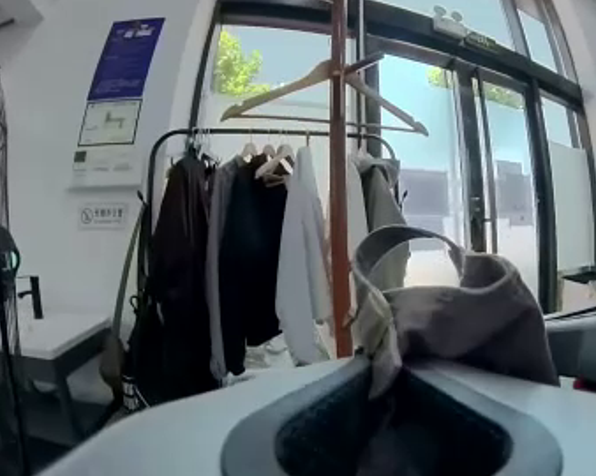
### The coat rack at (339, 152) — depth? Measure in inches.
Around 17.8 inches.

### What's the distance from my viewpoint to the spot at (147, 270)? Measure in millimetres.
The depth is 1007 millimetres.

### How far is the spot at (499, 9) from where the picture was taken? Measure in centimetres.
It's roughly 153.9 centimetres from the lens.

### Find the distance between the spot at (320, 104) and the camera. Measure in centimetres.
The spot at (320, 104) sits about 144.2 centimetres away.

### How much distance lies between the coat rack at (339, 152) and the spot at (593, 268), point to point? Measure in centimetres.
It's about 301.6 centimetres.

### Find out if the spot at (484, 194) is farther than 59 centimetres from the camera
Yes

